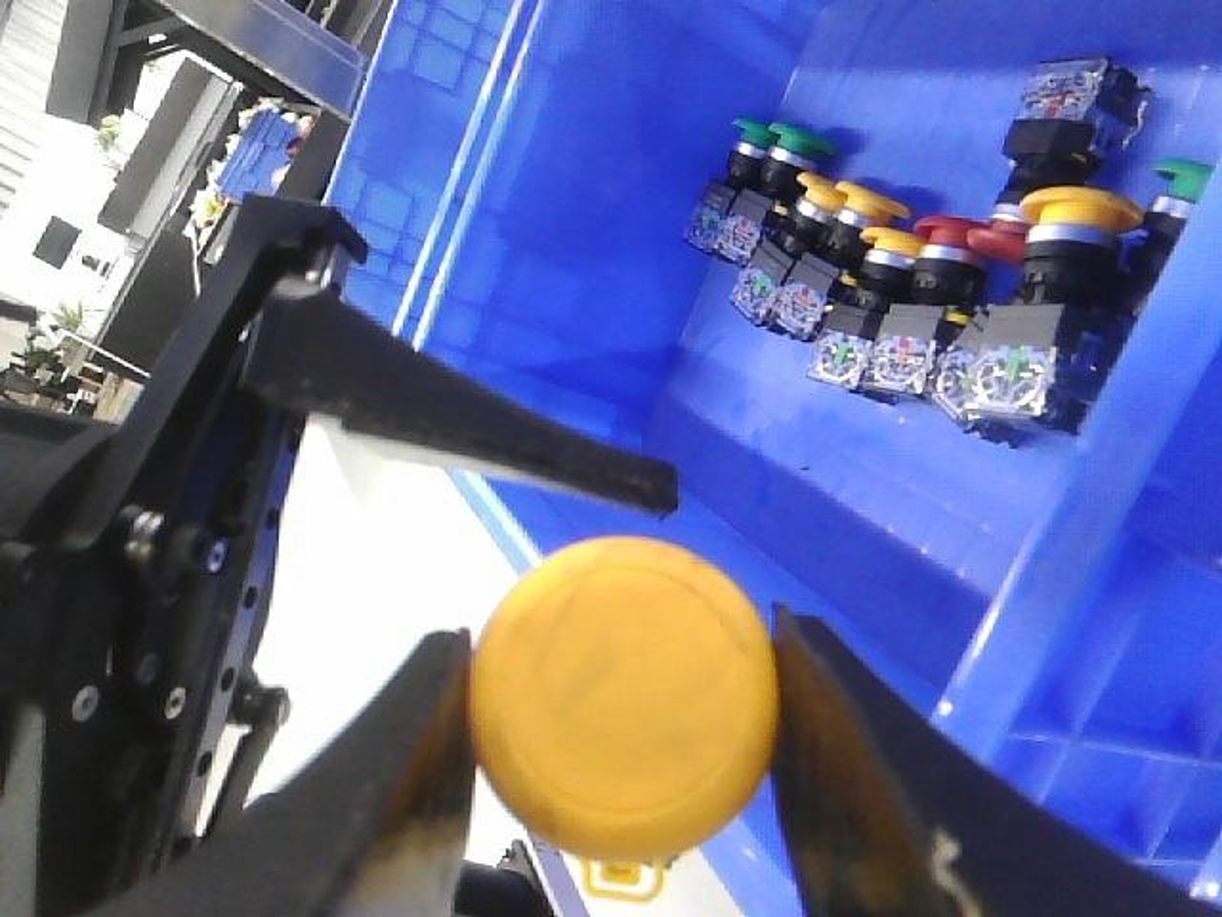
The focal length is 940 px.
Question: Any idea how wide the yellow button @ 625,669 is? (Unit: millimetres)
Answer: Approximately 34 mm.

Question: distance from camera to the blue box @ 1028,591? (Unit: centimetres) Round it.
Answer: 18 cm or so.

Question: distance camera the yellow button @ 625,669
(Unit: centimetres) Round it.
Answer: It's about 11 cm away.

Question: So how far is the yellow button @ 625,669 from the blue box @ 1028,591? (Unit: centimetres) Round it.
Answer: 10 cm

